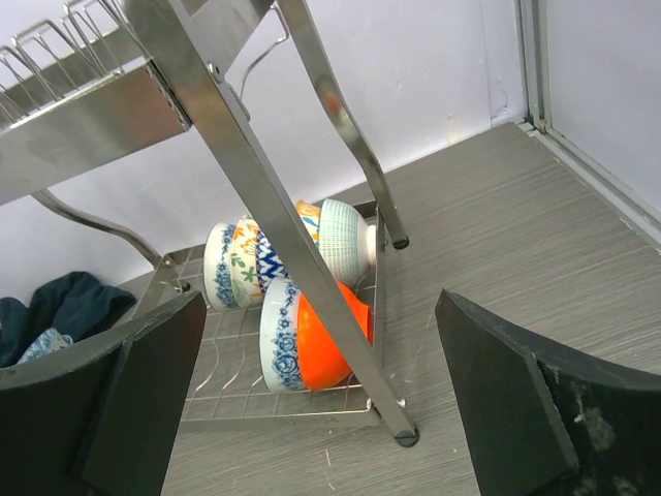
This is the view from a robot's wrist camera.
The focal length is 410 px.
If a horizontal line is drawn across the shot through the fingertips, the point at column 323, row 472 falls below it.
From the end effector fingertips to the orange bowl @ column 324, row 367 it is 23 cm.
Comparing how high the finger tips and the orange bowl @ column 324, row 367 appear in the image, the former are higher.
